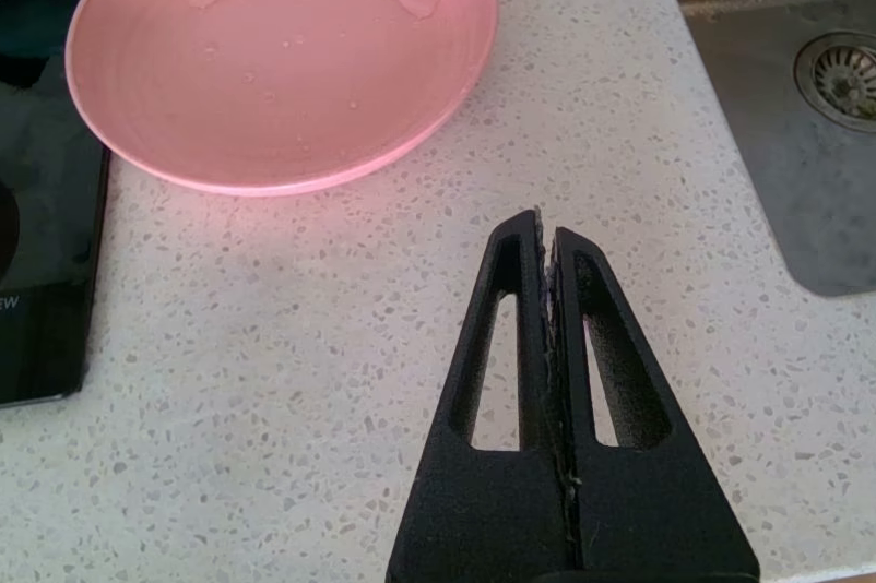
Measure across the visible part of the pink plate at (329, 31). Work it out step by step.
Actual span ≈ 19.8 cm
Edges: (65, 65), (496, 11)
Span in pixels = sqrt((496 - 65)^2 + (65 - 11)^2) = 434 px
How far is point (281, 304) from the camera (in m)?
0.294
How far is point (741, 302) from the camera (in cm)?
28.9
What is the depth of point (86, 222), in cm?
31.4
